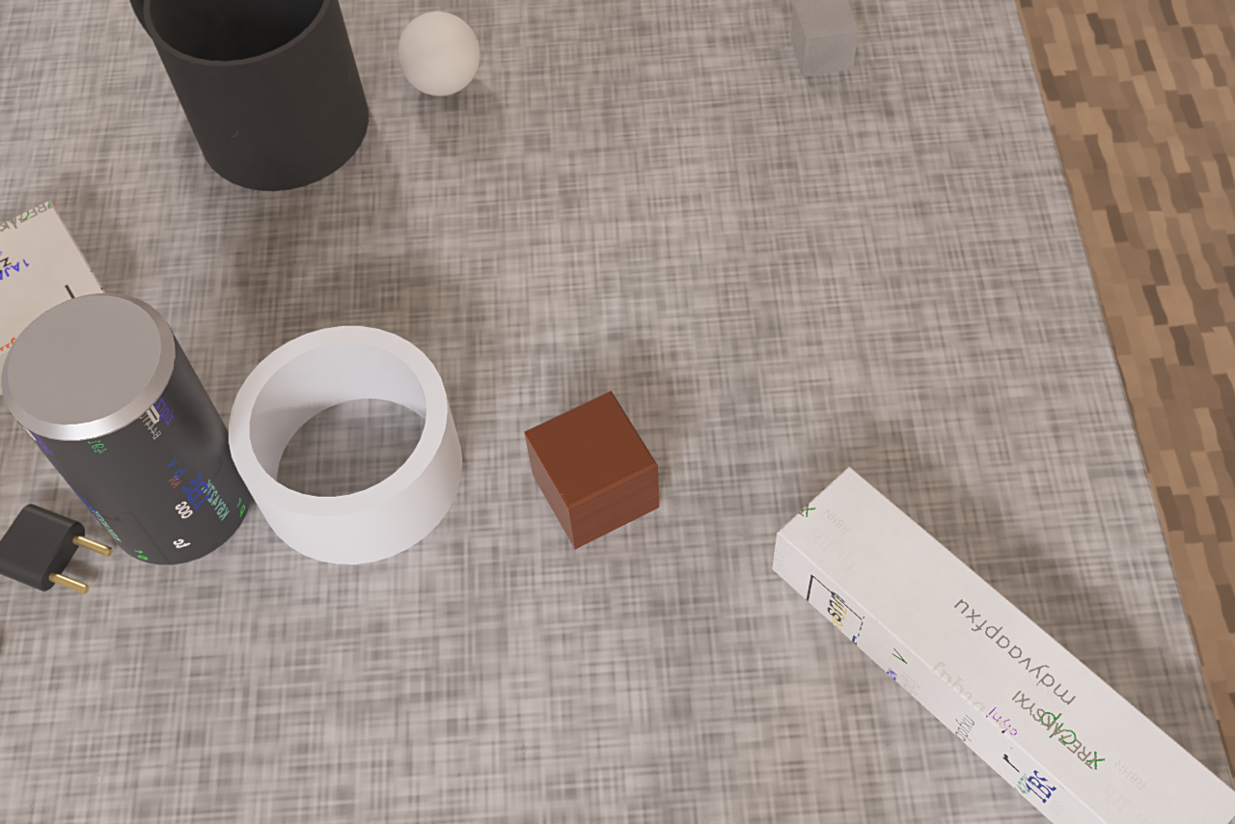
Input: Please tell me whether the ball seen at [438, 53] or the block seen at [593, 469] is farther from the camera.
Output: ball
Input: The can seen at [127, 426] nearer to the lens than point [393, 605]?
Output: yes
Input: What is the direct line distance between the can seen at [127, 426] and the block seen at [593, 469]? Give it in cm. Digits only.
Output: 18.6
